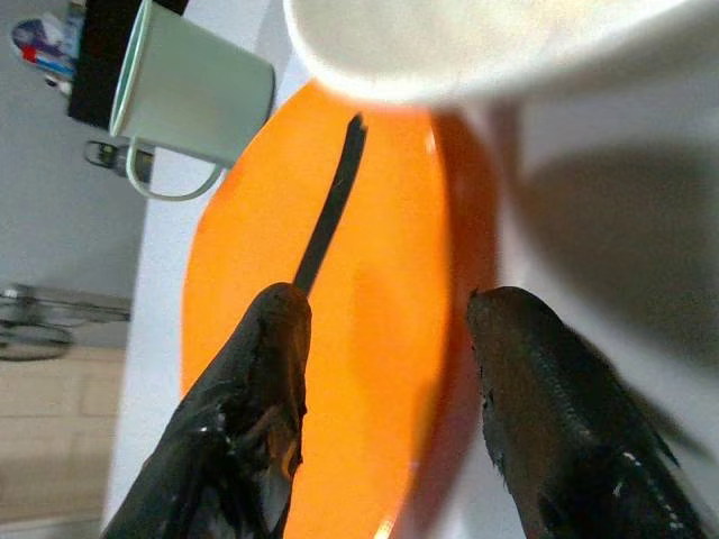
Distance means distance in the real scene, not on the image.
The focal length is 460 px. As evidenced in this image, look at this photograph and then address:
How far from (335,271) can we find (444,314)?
72 mm

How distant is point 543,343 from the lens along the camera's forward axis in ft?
0.23

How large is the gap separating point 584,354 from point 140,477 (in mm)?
66

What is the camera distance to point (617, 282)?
9.3cm

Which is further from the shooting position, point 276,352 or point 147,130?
point 147,130

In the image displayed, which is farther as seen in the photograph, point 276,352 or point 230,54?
point 230,54

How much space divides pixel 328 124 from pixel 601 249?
0.13m

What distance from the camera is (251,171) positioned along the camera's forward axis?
10.57 inches

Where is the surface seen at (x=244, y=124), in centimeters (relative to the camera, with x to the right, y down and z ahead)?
(-7.7, -9.5, 30.5)

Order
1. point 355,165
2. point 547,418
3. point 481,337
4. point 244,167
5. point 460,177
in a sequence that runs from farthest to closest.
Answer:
point 244,167 → point 355,165 → point 460,177 → point 481,337 → point 547,418

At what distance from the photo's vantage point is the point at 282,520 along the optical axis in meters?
0.07

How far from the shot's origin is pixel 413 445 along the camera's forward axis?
0.12 meters

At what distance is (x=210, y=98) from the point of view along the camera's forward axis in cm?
28.8

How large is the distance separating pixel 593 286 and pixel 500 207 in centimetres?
2.9

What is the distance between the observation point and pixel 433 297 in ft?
0.39

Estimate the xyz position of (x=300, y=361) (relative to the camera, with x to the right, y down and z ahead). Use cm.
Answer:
(-1.1, 1.7, 8.4)

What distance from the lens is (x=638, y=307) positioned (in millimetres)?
89

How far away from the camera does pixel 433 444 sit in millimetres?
114

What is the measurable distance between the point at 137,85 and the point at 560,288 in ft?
0.85

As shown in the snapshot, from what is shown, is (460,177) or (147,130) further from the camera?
(147,130)

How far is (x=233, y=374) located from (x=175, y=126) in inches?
10.34

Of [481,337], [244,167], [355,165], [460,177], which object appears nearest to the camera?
[481,337]

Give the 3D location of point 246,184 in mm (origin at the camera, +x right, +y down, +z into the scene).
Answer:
(-67, -48, 272)
